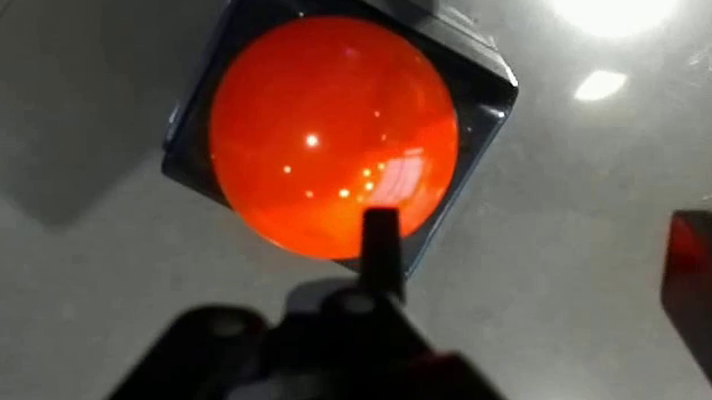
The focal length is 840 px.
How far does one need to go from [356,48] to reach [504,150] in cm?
13.1

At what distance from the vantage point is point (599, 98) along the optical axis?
373mm

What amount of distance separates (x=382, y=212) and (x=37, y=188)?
296 millimetres

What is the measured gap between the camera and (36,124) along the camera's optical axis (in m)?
0.397

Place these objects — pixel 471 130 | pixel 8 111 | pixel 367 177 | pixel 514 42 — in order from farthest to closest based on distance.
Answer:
pixel 8 111 → pixel 514 42 → pixel 471 130 → pixel 367 177

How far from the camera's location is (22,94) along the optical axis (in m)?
0.393

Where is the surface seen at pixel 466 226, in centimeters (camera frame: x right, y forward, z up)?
(5.3, 39.9, -1.3)

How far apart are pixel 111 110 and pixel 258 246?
9.4 cm

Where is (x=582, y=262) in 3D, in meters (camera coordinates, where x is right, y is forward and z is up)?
(0.109, 0.400, -0.030)

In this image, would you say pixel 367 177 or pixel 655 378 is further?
pixel 655 378

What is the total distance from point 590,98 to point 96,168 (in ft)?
0.762

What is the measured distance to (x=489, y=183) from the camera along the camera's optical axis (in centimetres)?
39.0

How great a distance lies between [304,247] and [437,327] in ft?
0.478

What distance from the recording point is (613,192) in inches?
15.24

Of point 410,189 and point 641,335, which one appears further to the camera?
point 641,335

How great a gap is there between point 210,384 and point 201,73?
213 millimetres

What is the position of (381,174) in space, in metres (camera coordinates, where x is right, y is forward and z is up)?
(0.008, 0.274, 0.009)

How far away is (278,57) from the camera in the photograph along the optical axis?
276 millimetres

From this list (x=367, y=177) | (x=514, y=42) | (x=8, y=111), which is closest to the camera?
(x=367, y=177)

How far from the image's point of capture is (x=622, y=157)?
1.249 feet

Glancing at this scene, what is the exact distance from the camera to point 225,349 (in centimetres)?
11.1

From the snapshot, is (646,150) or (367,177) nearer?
(367,177)

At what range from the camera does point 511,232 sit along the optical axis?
39.8 cm
